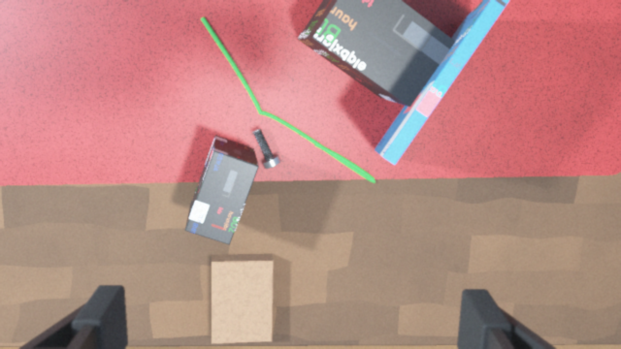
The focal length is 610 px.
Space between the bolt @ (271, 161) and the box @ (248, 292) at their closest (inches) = 2.9in
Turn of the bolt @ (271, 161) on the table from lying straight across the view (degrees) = 66 deg
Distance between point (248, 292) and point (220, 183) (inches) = 4.8in
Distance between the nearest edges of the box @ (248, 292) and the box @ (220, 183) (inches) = 1.3in
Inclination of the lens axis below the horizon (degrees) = 76 deg
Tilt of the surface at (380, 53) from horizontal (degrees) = 0 deg
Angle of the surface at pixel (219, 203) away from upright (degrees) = 90 deg
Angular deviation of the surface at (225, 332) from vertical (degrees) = 90 deg
